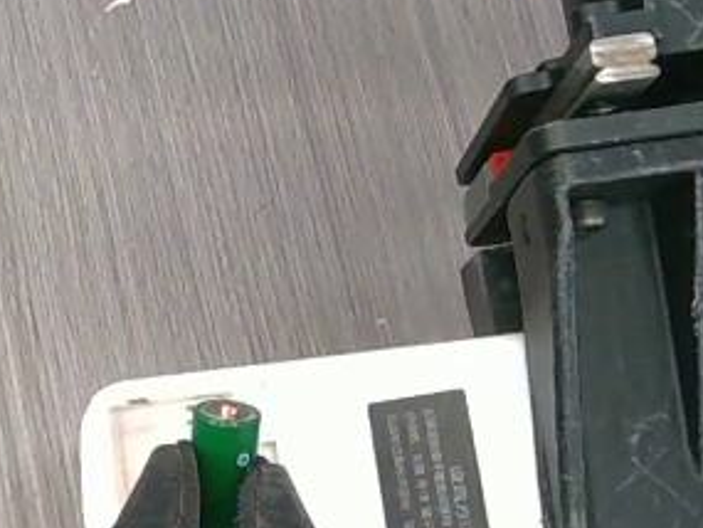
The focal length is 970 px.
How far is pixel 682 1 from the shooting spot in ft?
0.493

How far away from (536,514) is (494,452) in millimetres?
12

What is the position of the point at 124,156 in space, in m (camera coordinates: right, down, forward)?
(-0.089, -0.042, 0.377)

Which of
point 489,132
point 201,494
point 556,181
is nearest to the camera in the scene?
point 201,494

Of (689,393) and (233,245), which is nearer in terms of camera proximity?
(689,393)

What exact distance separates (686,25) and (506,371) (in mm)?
60

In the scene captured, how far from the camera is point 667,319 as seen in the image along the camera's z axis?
0.159 m

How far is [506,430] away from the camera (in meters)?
0.166

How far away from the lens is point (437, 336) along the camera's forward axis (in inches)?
15.56

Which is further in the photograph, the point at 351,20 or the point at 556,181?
the point at 351,20

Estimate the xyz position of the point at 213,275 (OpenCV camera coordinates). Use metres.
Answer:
(-0.054, 0.005, 0.375)

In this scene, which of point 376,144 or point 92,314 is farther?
point 376,144

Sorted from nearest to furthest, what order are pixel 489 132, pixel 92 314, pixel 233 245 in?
pixel 489 132 < pixel 92 314 < pixel 233 245

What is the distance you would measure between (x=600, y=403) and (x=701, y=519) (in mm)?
24

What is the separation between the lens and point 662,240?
0.527 feet

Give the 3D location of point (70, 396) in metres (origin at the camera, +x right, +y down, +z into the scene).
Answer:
(-0.104, 0.049, 0.346)

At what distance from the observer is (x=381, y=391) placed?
16.5cm

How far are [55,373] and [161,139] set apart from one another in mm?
103

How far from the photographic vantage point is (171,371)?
0.360m

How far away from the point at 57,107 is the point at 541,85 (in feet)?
0.855

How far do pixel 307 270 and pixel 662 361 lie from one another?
0.239m

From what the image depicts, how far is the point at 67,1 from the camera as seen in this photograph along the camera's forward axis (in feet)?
1.273

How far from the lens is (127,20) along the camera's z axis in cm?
39.3
